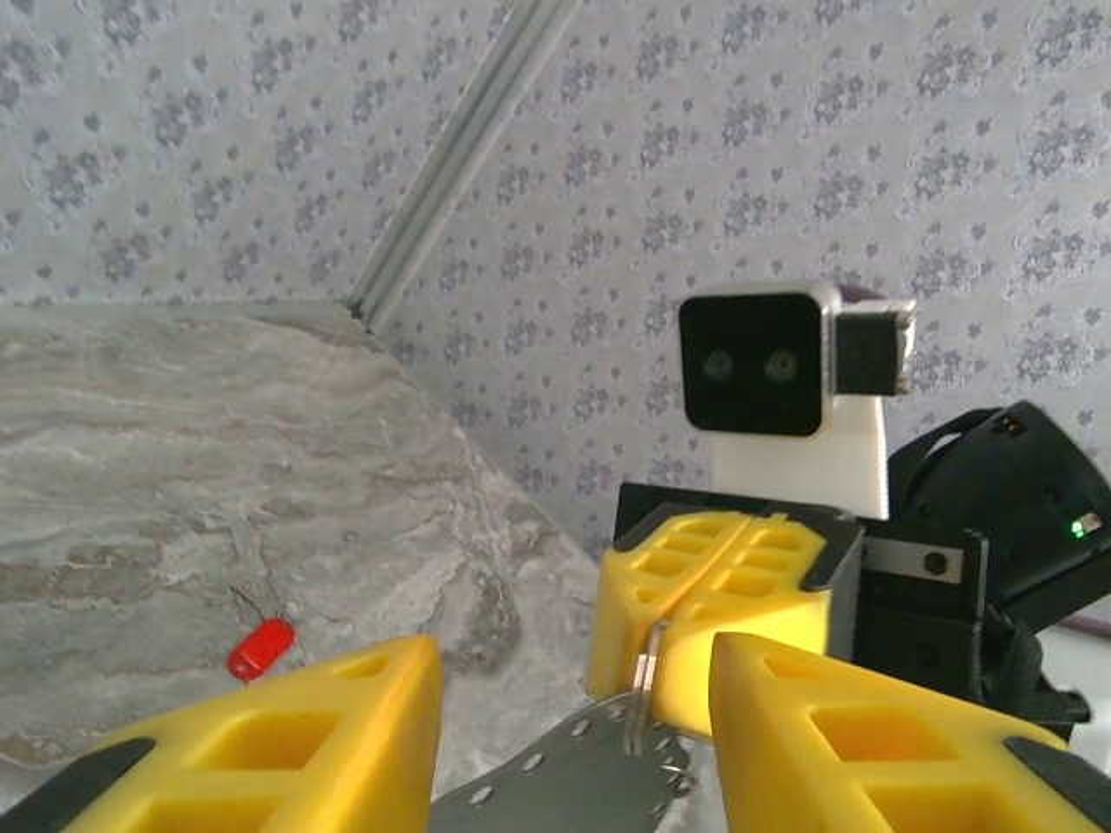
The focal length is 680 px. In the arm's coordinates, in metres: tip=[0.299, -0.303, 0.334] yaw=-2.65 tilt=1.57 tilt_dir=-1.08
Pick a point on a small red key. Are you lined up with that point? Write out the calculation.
Small red key: at (262, 649)
Going straight down, the gripper lands: below the picture
Gap right in the picture ≈ -0.022 m
Gap up in the picture ≈ 0.240 m
Picture right, in the arm's axes = (cos(yaw), sin(yaw)) = (cos(-2.65), sin(-2.65)) = (-0.882, -0.472)
Picture up, in the arm's axes = (-sin(yaw), cos(yaw)) = (0.472, -0.882)
Move = gap right × picture right + gap up × picture up = -0.022 × (-0.882, -0.472) + 0.240 × (0.472, -0.882) = (0.133, -0.201) m
Target = tip + move = (0.299, -0.303) + (0.133, -0.201) = (0.432, -0.504) m
Length of the move = √(0.133² + (-0.201)²) = 0.241 m
Lined up (within 0.02 m)? 0.241 ≥ 0.02, so no
